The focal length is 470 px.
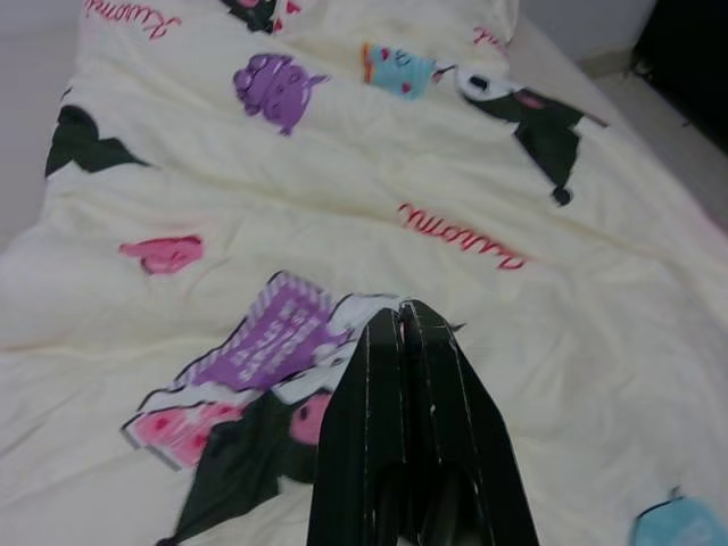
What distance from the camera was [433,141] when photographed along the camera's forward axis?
1.579 feet

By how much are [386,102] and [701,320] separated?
14.37 inches

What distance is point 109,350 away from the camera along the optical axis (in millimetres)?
381

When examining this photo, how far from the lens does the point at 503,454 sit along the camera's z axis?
0.068 m

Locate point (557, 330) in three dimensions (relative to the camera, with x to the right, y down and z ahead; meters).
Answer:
(0.156, 0.047, 0.389)

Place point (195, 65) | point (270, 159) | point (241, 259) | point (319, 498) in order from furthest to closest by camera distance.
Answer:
point (195, 65) → point (270, 159) → point (241, 259) → point (319, 498)

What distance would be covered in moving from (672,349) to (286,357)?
31.6 cm

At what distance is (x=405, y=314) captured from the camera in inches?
3.86

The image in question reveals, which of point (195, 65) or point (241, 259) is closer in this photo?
point (241, 259)

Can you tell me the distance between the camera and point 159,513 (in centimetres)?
31.8

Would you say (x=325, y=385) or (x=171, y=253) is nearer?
(x=325, y=385)

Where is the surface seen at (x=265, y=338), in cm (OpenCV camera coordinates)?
(-8.9, 5.5, 40.1)

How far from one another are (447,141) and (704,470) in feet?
1.137

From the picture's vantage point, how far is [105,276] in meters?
0.414

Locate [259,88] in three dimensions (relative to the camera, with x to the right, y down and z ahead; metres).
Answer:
(-0.130, -0.221, 0.555)

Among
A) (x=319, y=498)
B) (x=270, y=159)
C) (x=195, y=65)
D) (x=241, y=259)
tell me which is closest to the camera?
(x=319, y=498)

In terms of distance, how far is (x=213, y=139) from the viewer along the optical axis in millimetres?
533

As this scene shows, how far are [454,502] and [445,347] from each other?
0.083 feet

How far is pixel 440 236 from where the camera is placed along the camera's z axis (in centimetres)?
45.7

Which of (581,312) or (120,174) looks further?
(120,174)

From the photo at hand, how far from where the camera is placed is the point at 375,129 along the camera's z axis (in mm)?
508

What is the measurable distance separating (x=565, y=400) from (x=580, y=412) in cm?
1.3

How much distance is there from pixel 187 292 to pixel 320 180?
18.2 cm
